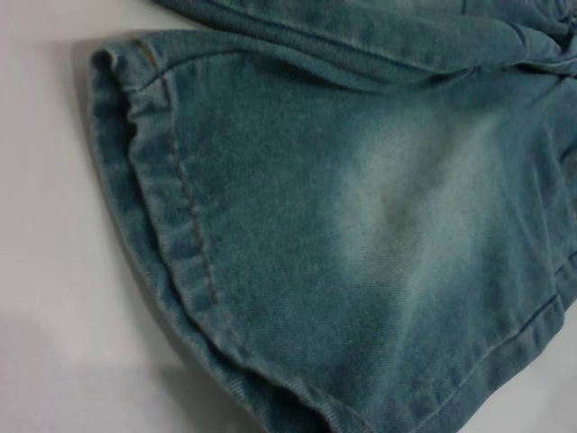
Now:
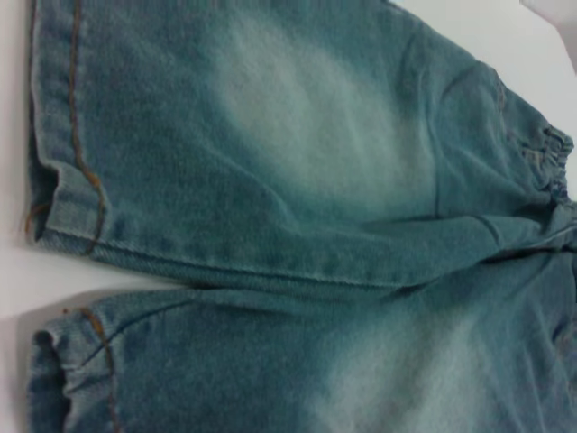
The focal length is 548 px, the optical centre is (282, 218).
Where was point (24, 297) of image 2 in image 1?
[76, 24]
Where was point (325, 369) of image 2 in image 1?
[356, 145]
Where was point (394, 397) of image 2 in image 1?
[416, 180]
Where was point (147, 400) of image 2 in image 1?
[200, 141]
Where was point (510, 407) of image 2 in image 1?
[517, 208]
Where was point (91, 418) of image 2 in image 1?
[152, 145]
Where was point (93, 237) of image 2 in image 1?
out of view
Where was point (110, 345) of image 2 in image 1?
[164, 77]
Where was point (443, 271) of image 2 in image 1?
[471, 58]
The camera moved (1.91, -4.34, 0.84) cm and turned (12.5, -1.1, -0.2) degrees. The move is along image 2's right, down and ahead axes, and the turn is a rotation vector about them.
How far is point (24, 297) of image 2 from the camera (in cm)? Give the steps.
In image 1: (76, 24)
Lens distortion: small
Without the rotation = (76, 24) rotated by (-12.5, 1.1, 0.2) degrees = (98, 151)
Parallax in y = 151 - 297 = -146 px
Pixels from centre = 151 - 218 = -67 px
Depth = (focal length · move down - pixels from centre · move ahead) / parallax = (548 · (-4.34) - (-67) · 0.84) / (-146) = (-2378.32 - (-56.28)) / (-146) = -2322.04 / (-146) = 15.9 cm
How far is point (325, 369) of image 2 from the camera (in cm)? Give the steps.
In image 1: (356, 145)
Lens distortion: small
Without the rotation = (356, 145) rotated by (-12.5, 1.1, 0.2) degrees = (366, 265)
Parallax in y = 265 - 369 = -104 px
Pixels from centre = 265 - 218 = 47 px
Depth = (focal length · move down - pixels from centre · move ahead) / parallax = (548 · (-4.34) - 47 · 0.84) / (-104) = (-2378.32 - 39.48) / (-104) = -2417.8 / (-104) = 23.2 cm
